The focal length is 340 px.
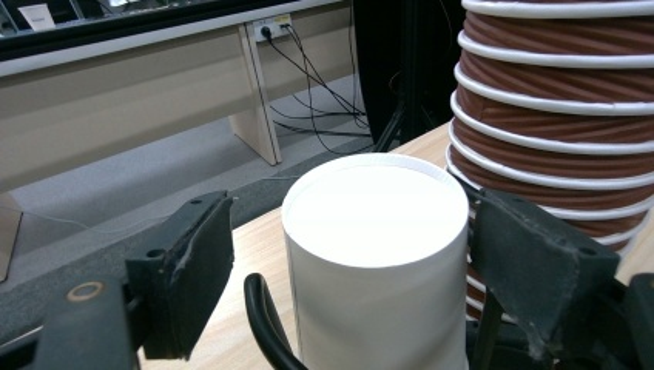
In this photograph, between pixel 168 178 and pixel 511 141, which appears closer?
pixel 511 141

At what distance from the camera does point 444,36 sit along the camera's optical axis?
1.24 m

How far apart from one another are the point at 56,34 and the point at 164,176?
112.5 centimetres

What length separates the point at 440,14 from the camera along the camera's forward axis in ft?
3.91

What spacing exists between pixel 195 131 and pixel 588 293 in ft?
7.50

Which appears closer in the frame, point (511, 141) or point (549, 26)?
point (549, 26)

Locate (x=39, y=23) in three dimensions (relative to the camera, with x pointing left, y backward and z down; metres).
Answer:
(0.896, -1.038, -0.504)

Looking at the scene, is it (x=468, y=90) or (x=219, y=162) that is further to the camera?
(x=219, y=162)

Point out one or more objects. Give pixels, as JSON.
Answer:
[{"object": "top white cup", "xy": [378, 247]}]

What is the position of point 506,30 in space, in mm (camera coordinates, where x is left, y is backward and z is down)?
(-61, -112, -52)

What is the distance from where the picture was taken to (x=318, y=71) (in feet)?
5.17

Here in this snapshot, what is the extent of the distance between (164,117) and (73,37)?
62.5cm

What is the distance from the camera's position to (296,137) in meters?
1.90

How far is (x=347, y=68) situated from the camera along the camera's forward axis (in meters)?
1.66

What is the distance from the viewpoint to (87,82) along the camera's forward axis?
1122 mm

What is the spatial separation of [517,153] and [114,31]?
0.87 metres

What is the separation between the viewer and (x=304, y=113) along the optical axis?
1.97m

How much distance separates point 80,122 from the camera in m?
1.16
